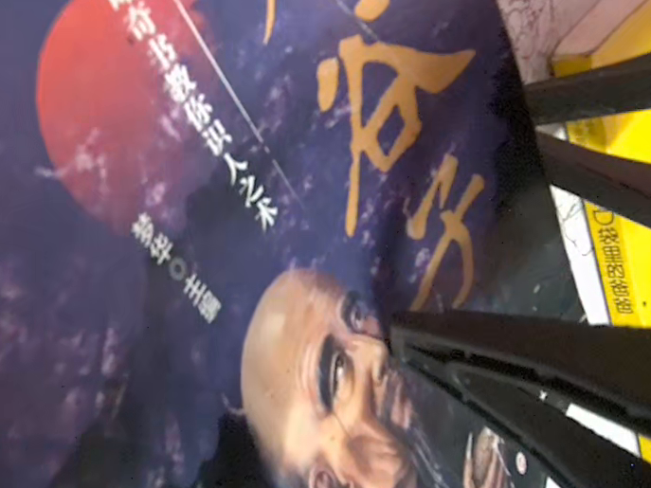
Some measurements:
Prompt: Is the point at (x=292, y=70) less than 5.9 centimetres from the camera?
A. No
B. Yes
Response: A

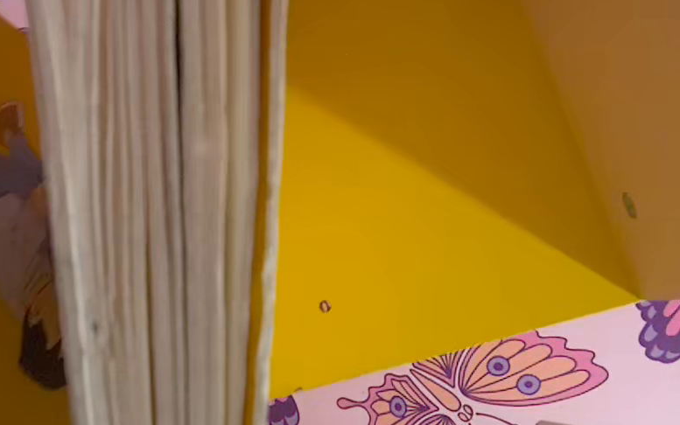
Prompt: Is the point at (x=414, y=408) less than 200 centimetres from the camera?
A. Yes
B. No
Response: A

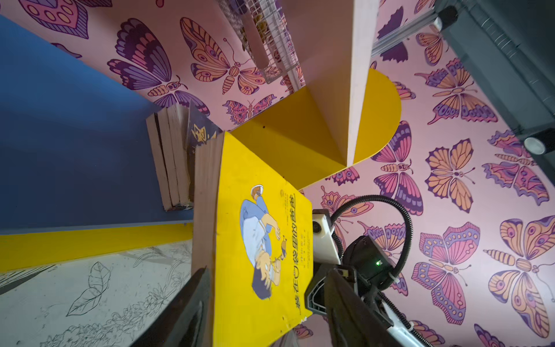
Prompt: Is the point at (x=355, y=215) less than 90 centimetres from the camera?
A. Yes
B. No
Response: A

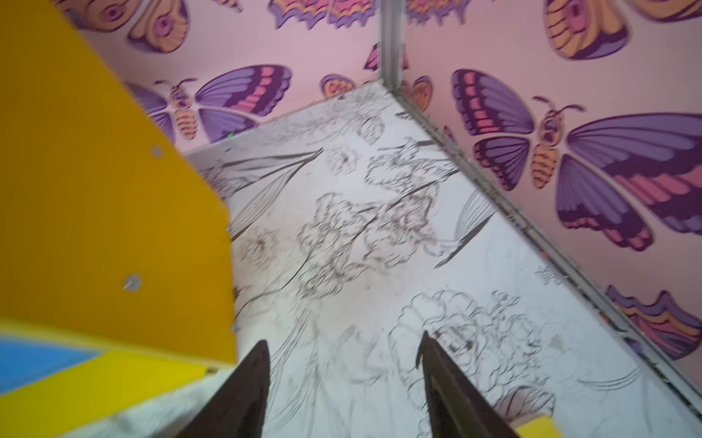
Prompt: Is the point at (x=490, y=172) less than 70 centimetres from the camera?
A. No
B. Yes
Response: B

